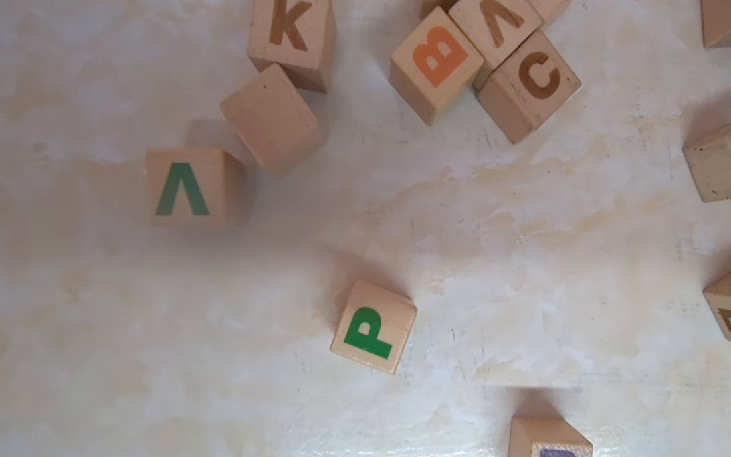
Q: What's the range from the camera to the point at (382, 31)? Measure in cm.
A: 22.4
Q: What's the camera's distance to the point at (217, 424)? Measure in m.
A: 0.218
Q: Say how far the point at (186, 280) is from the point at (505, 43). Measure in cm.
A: 17.5
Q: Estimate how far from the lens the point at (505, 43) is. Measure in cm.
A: 19.2
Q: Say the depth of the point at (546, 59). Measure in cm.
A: 19.1
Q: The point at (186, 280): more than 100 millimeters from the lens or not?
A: Yes
